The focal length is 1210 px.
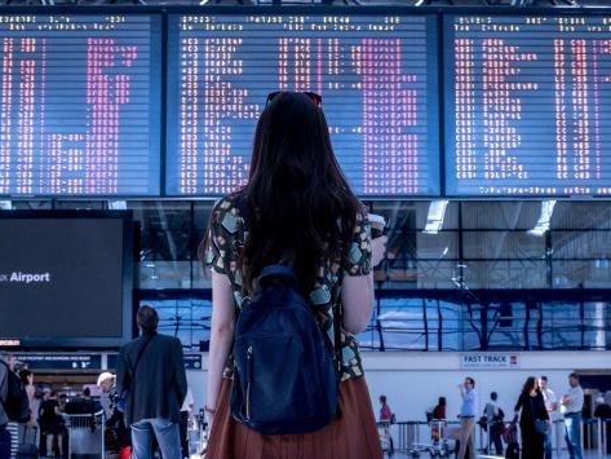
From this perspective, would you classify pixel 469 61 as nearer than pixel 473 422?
Yes

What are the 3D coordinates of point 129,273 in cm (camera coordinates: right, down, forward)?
(-242, 61, 1674)

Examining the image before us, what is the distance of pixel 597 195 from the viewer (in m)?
13.6

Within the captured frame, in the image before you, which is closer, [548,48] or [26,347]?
[548,48]

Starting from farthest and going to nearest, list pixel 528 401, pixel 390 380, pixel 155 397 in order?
1. pixel 390 380
2. pixel 528 401
3. pixel 155 397

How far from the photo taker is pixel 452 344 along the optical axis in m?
31.4

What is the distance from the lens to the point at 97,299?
1663 centimetres

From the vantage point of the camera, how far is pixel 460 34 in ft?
45.7

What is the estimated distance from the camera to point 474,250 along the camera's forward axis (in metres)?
32.3

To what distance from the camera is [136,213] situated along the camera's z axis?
30.0 m

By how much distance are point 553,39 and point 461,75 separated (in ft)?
3.81

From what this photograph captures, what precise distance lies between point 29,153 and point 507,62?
18.1 ft

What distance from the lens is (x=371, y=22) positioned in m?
13.9

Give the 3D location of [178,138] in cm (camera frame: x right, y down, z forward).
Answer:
(-143, -102, 1368)

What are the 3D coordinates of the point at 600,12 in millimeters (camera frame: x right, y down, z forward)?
(3387, -2496, 13978)

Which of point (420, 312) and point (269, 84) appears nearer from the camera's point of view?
point (269, 84)

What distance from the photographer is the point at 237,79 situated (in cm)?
1370

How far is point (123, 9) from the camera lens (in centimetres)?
1389

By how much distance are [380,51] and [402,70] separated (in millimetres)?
335

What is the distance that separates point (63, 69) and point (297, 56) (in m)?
2.67

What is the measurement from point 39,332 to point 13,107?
399cm

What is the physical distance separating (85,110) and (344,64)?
2974 millimetres

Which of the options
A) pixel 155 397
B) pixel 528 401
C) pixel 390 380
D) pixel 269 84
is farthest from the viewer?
pixel 390 380
